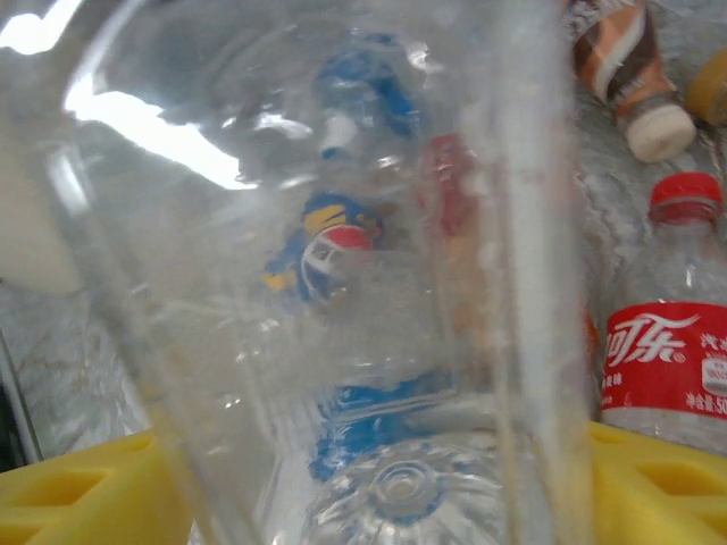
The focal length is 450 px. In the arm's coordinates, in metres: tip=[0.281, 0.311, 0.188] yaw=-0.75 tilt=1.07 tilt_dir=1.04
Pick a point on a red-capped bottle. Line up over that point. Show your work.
Red-capped bottle: at (665, 352)
Spot straight below the gripper: (493, 511)
Offset right in the image: about 0.084 m
Offset up in the image: about 0.047 m
Image right, in the arm's axes = (cos(yaw), sin(yaw)) = (cos(-0.75), sin(-0.75)) = (0.732, -0.682)
Image up, in the arm's axes = (-sin(yaw), cos(yaw)) = (0.682, 0.732)
Move = offset right * image right + offset up * image up = 0.084 * (0.732, -0.682) + 0.047 * (0.682, 0.732) = (0.094, -0.023) m
Target = tip + move = (0.281, 0.311) + (0.094, -0.023) = (0.375, 0.288) m
Length of the move = sqrt(0.094^2 + (-0.023)^2) = 0.097 m
Lined up before moving (within 0.02 m)? 0.097 >= 0.02, so no
